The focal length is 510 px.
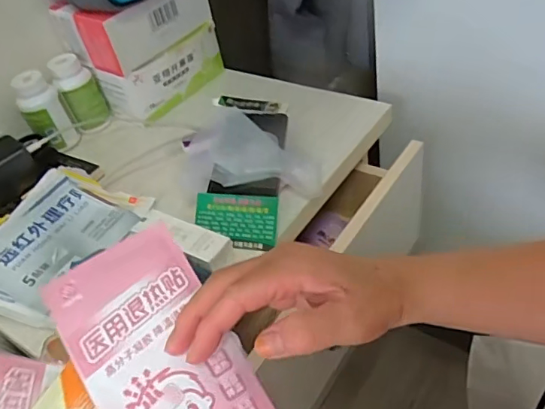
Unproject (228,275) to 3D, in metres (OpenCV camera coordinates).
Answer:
(-0.026, 0.041, 0.292)

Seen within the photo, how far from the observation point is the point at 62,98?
2.173 feet

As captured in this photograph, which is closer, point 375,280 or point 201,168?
point 375,280

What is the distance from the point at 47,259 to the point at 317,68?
544 millimetres

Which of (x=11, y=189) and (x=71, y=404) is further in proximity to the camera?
(x=11, y=189)

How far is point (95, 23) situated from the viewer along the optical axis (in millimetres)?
597

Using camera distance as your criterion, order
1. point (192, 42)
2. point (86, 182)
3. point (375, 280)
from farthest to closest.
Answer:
point (192, 42)
point (86, 182)
point (375, 280)

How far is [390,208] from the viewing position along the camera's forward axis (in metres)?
0.787

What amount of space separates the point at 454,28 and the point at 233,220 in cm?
32.5

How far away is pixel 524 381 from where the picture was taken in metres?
0.531

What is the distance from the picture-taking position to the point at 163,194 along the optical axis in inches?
22.75

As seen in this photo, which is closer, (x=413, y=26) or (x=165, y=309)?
(x=165, y=309)

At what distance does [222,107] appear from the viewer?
0.675 metres

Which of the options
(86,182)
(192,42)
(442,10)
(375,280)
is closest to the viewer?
(375,280)

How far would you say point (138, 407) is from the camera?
284mm

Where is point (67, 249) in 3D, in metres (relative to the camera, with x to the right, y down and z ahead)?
(-0.210, 0.047, 0.520)

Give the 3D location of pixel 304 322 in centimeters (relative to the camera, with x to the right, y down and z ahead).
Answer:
(1.7, 6.2, 26.3)

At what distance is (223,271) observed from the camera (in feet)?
0.980

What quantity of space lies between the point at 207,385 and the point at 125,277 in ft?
0.264

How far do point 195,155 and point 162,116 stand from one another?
6.10 inches

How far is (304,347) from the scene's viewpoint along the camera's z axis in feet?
0.860

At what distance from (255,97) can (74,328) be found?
0.462 metres
